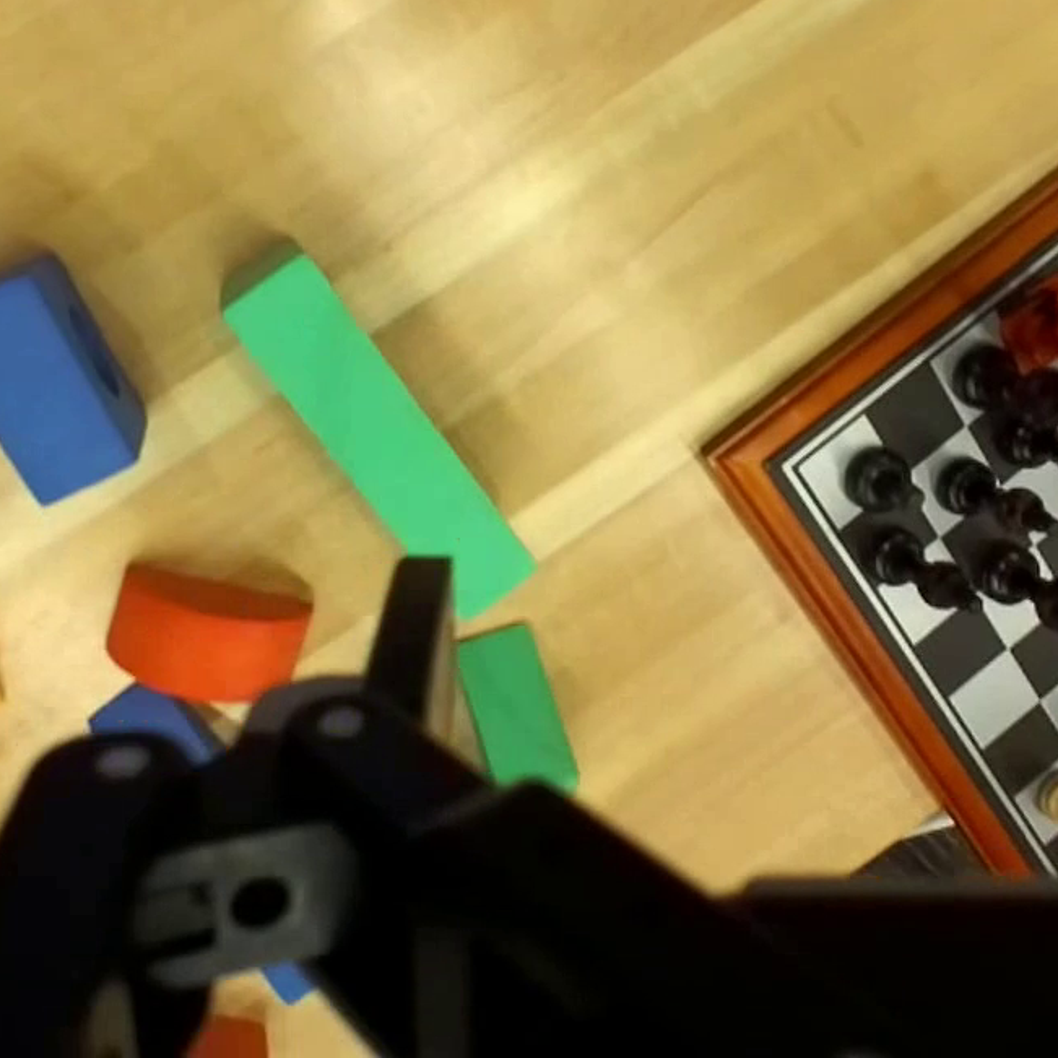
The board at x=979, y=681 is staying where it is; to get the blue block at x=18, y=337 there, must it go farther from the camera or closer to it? farther
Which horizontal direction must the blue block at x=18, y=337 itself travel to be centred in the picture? right
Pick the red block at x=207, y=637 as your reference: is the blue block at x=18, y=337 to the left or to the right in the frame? left
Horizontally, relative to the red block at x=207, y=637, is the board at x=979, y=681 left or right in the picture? right
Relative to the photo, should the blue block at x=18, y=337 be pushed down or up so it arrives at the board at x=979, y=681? down
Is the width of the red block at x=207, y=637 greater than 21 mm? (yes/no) Yes
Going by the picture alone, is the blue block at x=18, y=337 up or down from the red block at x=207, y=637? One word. up
